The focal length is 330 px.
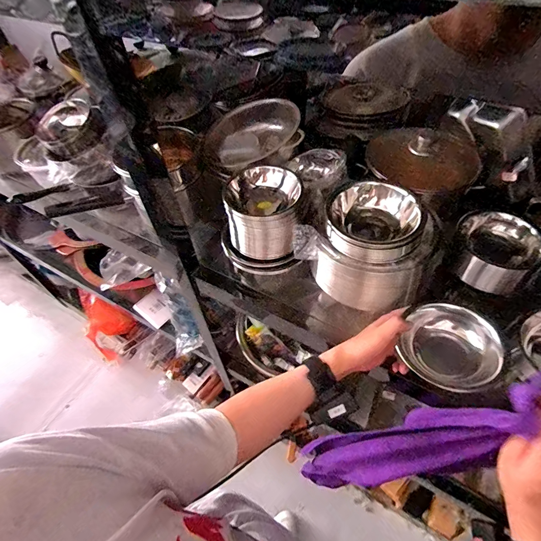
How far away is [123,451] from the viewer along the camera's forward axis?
0.29 metres

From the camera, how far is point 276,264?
0.60 meters

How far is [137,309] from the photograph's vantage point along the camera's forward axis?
1097 mm

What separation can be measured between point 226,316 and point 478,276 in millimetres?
628

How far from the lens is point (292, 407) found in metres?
0.47

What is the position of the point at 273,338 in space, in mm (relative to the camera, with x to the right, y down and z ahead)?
(7, 184, 882)

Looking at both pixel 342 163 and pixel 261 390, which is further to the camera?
pixel 342 163

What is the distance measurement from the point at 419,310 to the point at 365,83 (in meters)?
0.57

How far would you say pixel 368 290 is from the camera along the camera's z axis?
54.8cm

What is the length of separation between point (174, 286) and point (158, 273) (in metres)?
0.08

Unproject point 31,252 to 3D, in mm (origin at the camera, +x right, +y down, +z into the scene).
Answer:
(-978, -73, 1347)

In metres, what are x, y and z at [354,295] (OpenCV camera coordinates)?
(0.146, 0.043, 0.571)

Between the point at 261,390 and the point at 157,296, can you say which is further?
the point at 157,296

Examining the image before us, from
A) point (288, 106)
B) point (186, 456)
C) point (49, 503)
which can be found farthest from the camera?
point (288, 106)

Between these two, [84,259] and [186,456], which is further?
[84,259]

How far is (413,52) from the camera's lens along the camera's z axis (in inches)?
28.17

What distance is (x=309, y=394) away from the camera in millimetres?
469

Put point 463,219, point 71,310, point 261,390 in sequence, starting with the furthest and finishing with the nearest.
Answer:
point 71,310
point 463,219
point 261,390

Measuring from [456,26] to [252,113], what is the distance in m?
0.40

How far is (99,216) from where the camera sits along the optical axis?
74.3 centimetres

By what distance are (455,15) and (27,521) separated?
2.344 ft

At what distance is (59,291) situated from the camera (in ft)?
5.86

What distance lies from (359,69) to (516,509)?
0.82 meters
